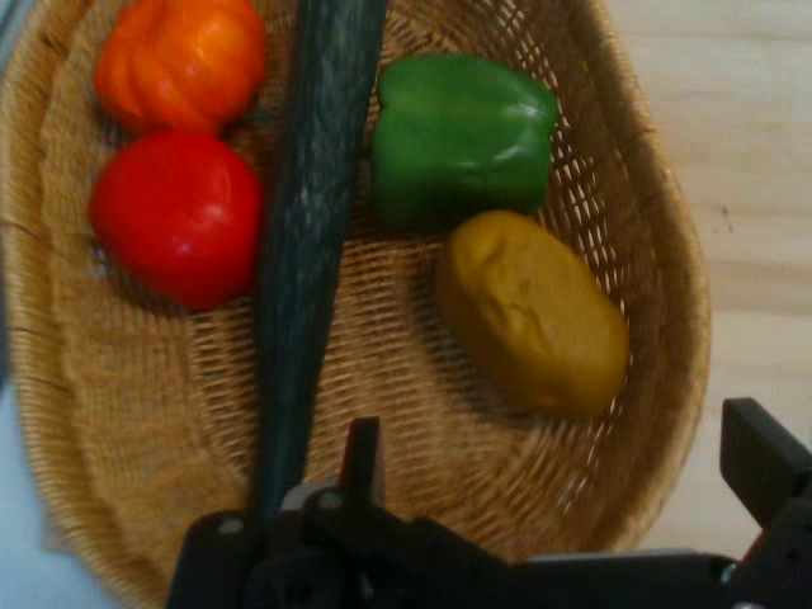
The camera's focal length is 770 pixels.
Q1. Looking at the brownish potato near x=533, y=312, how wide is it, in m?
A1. Around 0.061 m

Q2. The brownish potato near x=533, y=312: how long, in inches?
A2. Around 3.7 in

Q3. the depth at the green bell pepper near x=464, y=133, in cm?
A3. Around 31.6 cm

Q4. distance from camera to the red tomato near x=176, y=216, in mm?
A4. Around 321 mm

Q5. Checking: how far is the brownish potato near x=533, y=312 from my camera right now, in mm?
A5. Around 296 mm

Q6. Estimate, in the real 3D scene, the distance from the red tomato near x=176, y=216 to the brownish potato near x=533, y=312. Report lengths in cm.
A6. Around 15.2 cm

